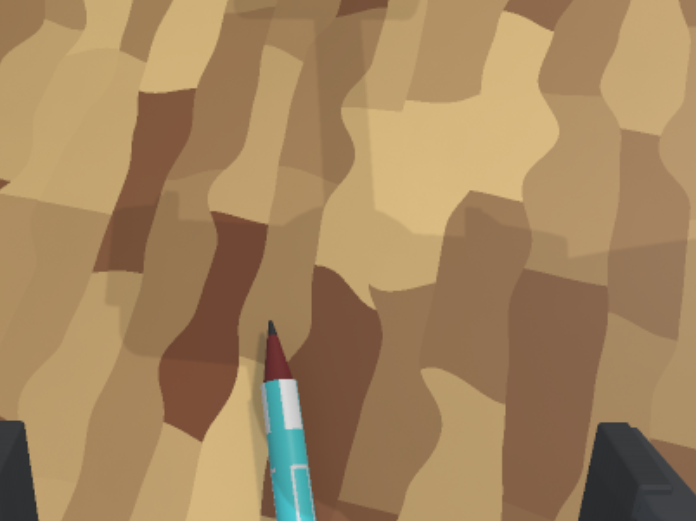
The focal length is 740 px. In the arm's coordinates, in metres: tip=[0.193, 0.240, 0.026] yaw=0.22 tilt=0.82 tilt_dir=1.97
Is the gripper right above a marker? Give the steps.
Marker: at (291, 488)
Where the gripper would land, going straight down: (360, 507)
Gap right in the picture ≈ -0.020 m
Gap up in the picture ≈ 0.006 m
Picture right, in the arm's axes = (cos(yaw), sin(yaw)) = (cos(0.22), sin(0.22)) = (0.976, 0.218)
Picture up, in the arm's axes = (-sin(yaw), cos(yaw)) = (-0.218, 0.976)
Move = gap right · picture right + gap up · picture up = -0.020 · (0.976, 0.218) + 0.006 · (-0.218, 0.976) = (-0.021, 0.001) m
New position = tip + move = (0.193, 0.240) + (-0.021, 0.001) = (0.172, 0.241) m
Distance to move = √((-0.021)² + 0.001²) = 0.021 m
Lined up (within 0.02 m)? 0.021 ≥ 0.02, so no
